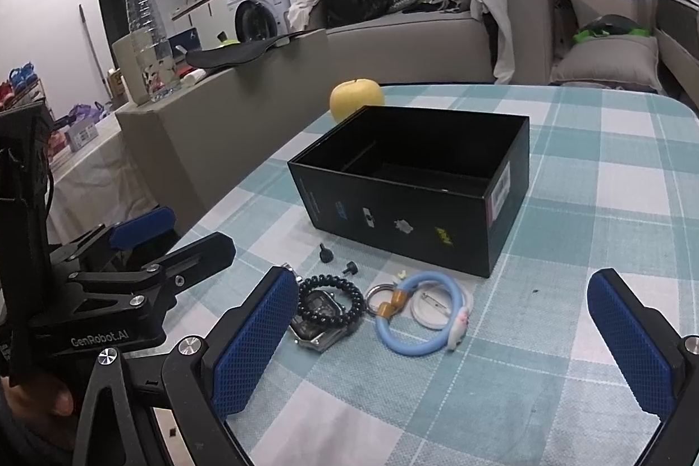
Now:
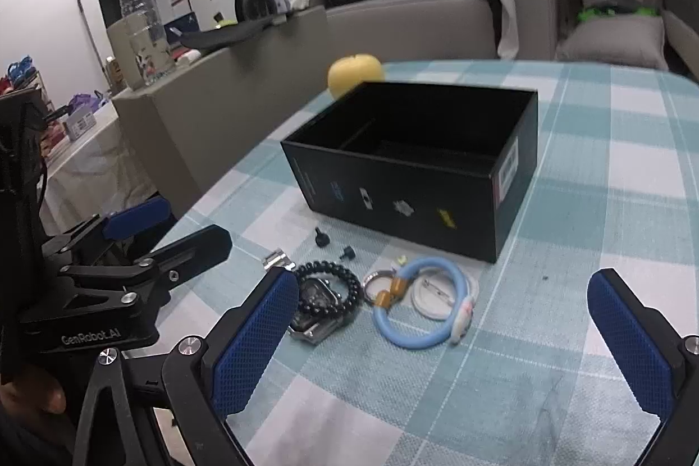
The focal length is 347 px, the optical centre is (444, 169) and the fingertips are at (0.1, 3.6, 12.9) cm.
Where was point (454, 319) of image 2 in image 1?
[450, 329]
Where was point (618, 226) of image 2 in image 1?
[605, 243]
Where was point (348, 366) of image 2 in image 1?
[352, 372]
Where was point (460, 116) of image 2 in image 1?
[456, 140]
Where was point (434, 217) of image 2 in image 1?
[432, 235]
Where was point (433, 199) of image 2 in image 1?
[431, 218]
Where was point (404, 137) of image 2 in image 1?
[403, 160]
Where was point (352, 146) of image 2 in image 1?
[354, 167]
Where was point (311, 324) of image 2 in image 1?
[317, 333]
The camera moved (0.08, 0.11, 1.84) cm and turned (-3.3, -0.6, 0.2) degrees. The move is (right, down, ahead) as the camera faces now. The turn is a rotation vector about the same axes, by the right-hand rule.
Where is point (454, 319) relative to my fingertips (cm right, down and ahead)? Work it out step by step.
In image 1: (450, 329)
Lens distortion: too large to triangulate
Depth ≈ 18.8 cm
Right of the camera ≈ 0.5 cm
Down from the camera ≈ 8.7 cm
Offset = (right, down, depth) - fingertips = (0.5, 8.7, 18.8) - (0.1, 3.6, 12.9) = (0.4, 5.1, 5.9) cm
Would closing now pinch that exact spot? no
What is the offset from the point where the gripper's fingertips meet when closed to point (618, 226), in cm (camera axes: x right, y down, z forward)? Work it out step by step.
In image 1: (605, 243)
Lens distortion: too large to triangulate
Depth ≈ 22.9 cm
Right of the camera ≈ 12.8 cm
Down from the camera ≈ 4.2 cm
Offset = (right, down, depth) - fingertips = (12.8, 4.2, 22.9) - (0.1, 3.6, 12.9) = (12.7, 0.6, 10.0) cm
Would closing now pinch that exact spot? no
